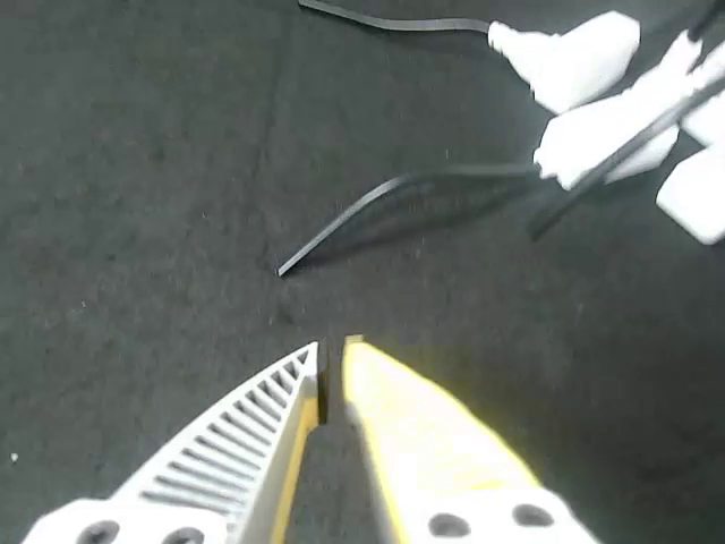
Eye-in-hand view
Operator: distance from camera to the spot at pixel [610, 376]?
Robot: Approximately 18.9cm.
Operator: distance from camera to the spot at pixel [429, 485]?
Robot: Approximately 8.2cm.
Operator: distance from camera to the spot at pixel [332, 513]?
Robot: Approximately 17.5cm.
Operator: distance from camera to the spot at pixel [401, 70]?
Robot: Approximately 28.1cm.
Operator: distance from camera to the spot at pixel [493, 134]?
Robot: Approximately 25.2cm.
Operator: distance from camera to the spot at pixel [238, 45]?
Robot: Approximately 30.4cm.
